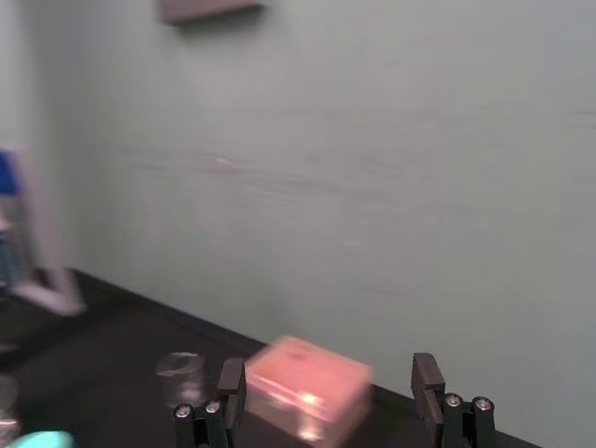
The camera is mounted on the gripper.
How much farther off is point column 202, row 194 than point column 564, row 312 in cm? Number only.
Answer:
39.5
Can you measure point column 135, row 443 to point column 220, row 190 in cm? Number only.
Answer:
60.8
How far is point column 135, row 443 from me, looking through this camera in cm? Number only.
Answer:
43.7
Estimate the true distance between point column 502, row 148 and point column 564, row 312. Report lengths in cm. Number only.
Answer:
25.7
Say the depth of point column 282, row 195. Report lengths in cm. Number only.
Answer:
86.2
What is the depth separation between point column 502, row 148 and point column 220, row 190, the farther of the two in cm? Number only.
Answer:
36.6
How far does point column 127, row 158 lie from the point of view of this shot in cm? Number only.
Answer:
113.5
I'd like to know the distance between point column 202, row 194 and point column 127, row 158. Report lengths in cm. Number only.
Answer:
28.9
